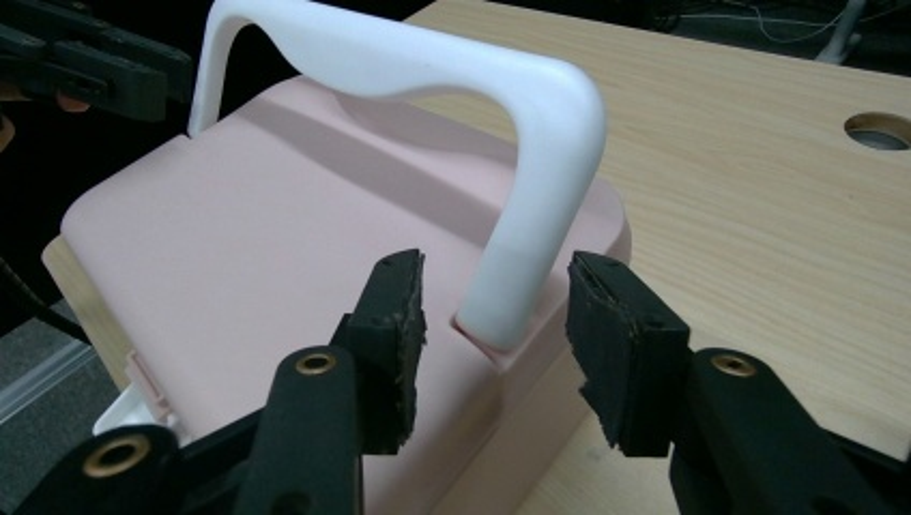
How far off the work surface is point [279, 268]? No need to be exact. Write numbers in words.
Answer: fifteen centimetres
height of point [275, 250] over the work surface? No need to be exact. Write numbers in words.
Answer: fifteen centimetres
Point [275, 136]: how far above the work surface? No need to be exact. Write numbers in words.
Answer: fifteen centimetres
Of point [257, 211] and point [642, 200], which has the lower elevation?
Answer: point [642, 200]
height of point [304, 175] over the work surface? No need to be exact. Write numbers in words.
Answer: fifteen centimetres
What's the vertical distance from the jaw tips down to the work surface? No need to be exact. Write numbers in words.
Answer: seventeen centimetres
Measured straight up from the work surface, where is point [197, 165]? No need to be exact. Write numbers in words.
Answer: fifteen centimetres
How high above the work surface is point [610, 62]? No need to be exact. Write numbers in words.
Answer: zero centimetres
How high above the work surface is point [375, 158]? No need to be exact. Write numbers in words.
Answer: fifteen centimetres
